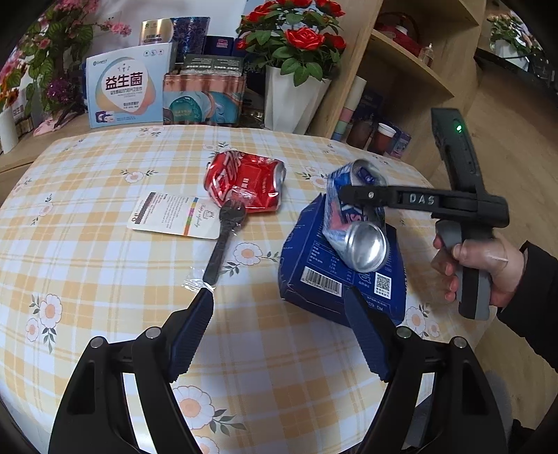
Q1. Give me the depth of the blue can at (352,217). No need to be exact.
A1. approximately 212 mm

Q2. Estimate the distance that separates the crushed red can at (244,185) and the blue box at (335,276). No need to be exact.
A2. approximately 155 mm

Q3. Tell which is farther away: the crushed red can at (244,185) or the paper card at (171,217).
A3. the crushed red can

Q4. Report the depth difference of the spot at pixel (427,325) with respect to the bench at (104,266). No need to be exact.
A4. approximately 47 mm

Q5. closest to cam between the blue box at (335,276) and the black fork at (223,241)?
A5. the blue box

Q6. For this image, determine the depth of the spot at pixel (339,94). No need to be exact.
A6. approximately 473 mm

